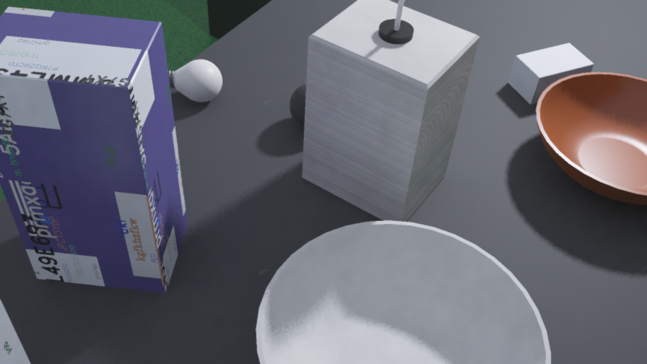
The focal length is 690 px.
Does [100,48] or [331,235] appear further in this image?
[331,235]

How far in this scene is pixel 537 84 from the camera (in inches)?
25.34

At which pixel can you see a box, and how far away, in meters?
(90, 148), 0.392 meters

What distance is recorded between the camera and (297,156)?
0.59 metres

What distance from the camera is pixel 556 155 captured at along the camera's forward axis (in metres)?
0.55

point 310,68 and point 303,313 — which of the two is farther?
point 310,68

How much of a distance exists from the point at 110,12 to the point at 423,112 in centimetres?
181.1

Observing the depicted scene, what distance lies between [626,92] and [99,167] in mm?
474

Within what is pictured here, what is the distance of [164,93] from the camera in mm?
426

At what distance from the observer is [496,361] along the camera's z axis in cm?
44.2

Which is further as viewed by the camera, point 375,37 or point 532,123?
point 532,123

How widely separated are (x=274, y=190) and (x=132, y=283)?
139 mm

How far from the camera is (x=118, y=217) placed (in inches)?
16.99

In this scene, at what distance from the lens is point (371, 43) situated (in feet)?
1.54

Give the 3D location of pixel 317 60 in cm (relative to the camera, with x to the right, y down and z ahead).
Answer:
(-0.4, -8.5, 48.4)

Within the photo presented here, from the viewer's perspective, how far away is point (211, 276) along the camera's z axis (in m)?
0.50

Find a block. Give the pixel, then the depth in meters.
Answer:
(546, 69), 0.647 meters

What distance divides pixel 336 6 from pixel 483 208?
0.32 meters

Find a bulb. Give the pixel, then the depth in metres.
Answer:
(197, 80), 0.609 metres

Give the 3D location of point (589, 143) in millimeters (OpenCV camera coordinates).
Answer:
(238, -35, 619)
